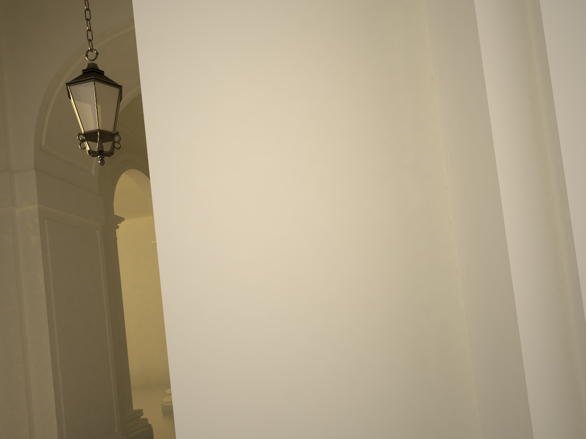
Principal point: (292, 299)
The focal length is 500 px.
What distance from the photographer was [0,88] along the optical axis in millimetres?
6165

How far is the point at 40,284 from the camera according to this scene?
6088 mm

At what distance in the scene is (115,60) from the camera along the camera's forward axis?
259 inches

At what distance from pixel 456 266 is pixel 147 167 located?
11.8 metres

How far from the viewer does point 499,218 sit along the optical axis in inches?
21.0

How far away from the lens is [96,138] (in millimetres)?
4291

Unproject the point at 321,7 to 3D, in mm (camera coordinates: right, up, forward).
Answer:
(53, 541, 926)

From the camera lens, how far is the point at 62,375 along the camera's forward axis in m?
6.21

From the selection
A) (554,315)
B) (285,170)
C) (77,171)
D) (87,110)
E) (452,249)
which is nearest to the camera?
(554,315)

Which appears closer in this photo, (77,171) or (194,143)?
(194,143)

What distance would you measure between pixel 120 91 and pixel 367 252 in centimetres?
413

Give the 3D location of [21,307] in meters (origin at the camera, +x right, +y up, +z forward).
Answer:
(-3.29, -0.10, 6.07)

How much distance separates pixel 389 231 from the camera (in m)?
0.89

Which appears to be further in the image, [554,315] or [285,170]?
[285,170]

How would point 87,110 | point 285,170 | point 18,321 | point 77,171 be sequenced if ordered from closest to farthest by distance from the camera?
1. point 285,170
2. point 87,110
3. point 18,321
4. point 77,171

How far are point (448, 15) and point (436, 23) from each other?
113 millimetres

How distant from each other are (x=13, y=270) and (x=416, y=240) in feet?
20.7

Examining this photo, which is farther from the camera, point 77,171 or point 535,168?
point 77,171

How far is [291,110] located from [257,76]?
0.31ft

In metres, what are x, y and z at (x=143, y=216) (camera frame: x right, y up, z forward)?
(-5.90, 3.29, 19.82)

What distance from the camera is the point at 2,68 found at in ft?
20.5

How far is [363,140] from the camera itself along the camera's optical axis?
91 cm

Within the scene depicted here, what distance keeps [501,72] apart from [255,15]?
0.60m
